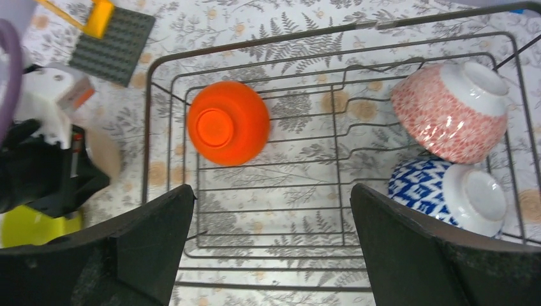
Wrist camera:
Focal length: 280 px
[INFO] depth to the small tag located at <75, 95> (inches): 10
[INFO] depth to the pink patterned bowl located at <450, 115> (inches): 10
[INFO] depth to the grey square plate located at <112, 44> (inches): 18
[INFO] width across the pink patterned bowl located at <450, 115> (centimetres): 10
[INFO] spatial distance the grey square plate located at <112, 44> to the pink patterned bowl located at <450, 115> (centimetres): 51
